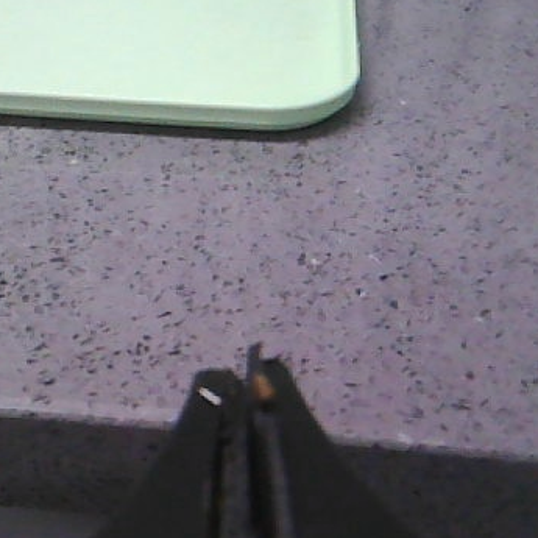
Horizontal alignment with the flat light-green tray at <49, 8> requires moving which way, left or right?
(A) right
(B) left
(B) left
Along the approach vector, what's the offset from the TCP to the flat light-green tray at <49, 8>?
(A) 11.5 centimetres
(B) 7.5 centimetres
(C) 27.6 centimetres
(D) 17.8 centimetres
(C) 27.6 centimetres
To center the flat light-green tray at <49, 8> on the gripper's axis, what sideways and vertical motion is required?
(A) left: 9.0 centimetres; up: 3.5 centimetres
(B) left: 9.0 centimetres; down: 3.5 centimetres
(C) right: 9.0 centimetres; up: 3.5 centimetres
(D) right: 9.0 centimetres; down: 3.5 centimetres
(A) left: 9.0 centimetres; up: 3.5 centimetres
